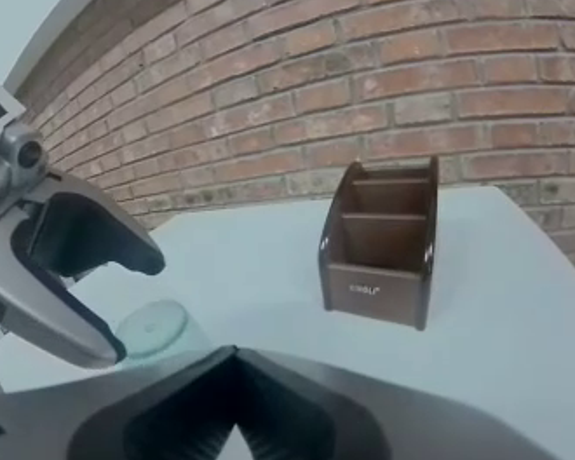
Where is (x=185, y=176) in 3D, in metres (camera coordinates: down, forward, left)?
(-0.147, 0.678, 0.278)

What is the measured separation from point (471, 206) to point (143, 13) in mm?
842

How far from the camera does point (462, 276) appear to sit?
0.278 metres

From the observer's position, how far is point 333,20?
0.420 meters

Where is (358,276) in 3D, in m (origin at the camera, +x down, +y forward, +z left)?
(0.043, 0.244, -0.066)

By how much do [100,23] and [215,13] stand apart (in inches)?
15.88

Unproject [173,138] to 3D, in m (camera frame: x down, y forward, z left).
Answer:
(-0.247, 0.636, 0.300)

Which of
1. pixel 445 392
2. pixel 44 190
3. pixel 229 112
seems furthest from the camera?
pixel 229 112

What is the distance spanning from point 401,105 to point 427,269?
1.250 ft

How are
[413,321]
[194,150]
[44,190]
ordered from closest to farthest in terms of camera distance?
[44,190] → [413,321] → [194,150]

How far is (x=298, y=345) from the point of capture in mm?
245

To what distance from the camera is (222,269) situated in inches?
16.07

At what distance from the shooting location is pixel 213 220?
629mm

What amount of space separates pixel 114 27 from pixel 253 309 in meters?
0.819

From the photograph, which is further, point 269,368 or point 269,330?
point 269,330

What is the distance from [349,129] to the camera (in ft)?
1.674

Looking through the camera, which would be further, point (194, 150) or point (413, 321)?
point (194, 150)

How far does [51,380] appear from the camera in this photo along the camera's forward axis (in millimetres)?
223

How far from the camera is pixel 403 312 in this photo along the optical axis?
0.233 m

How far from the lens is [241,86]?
52.8 cm

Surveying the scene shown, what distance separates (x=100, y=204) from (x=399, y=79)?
515 millimetres

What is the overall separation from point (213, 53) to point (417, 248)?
1.858 ft

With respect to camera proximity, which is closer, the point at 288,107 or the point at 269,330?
the point at 269,330
